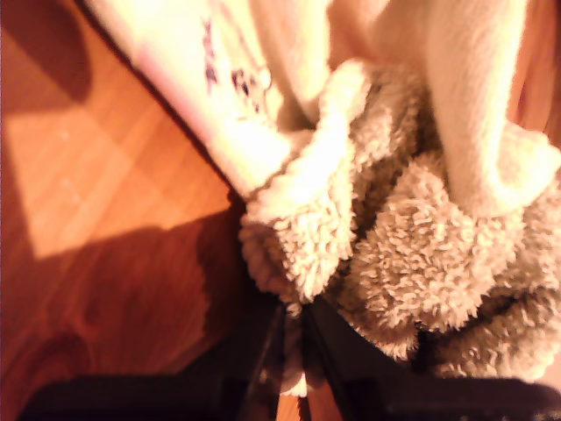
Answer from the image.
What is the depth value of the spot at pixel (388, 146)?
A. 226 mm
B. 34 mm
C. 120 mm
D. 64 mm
C
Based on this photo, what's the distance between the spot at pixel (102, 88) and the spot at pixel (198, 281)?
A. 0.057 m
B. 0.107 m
A
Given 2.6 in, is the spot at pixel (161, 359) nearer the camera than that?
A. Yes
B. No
B
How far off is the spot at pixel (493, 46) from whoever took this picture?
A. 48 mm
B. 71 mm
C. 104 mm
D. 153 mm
C
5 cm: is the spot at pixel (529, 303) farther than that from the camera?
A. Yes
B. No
A
